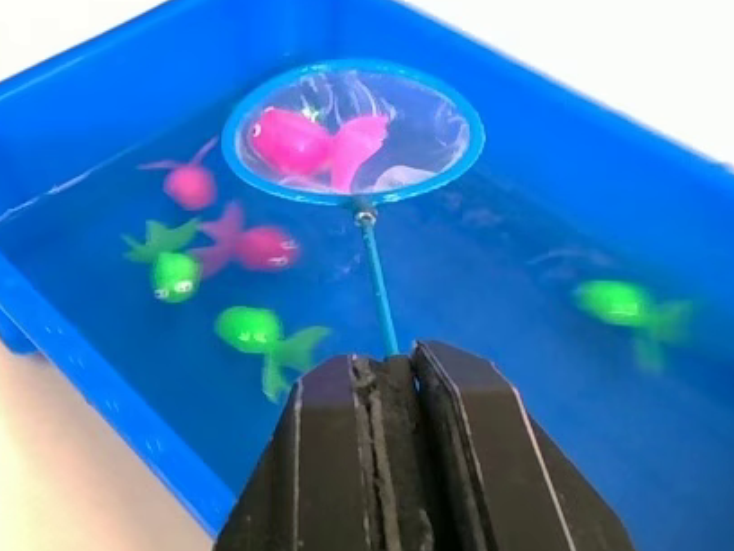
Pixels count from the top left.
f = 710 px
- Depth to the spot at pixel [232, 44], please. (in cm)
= 31.1
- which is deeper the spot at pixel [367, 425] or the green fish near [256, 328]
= green fish near [256, 328]
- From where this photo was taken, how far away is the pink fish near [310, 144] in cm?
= 21.0
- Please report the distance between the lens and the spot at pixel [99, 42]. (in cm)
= 26.8
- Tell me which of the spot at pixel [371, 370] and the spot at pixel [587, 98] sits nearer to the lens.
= spot at pixel [371, 370]
